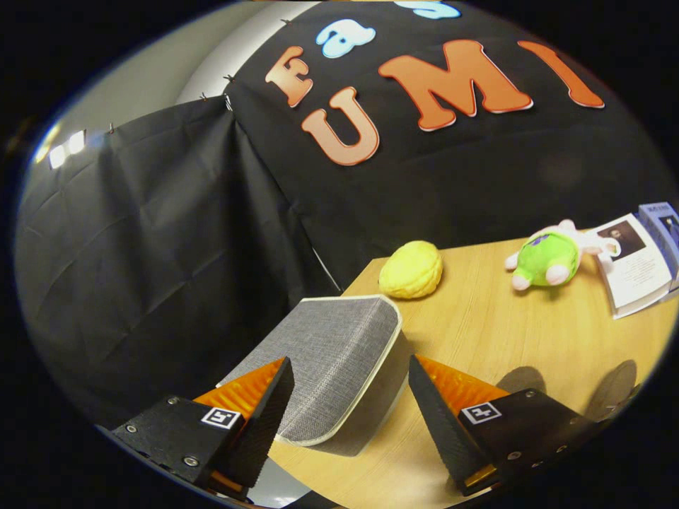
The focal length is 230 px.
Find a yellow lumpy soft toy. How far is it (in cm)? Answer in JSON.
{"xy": [411, 269], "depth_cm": 51.9}
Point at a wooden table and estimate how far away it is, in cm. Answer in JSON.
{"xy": [527, 333], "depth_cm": 29.7}
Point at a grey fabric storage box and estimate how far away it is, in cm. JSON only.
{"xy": [329, 361], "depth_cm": 26.3}
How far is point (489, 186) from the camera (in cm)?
55.8
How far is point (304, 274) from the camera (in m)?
1.029
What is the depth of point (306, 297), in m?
1.016
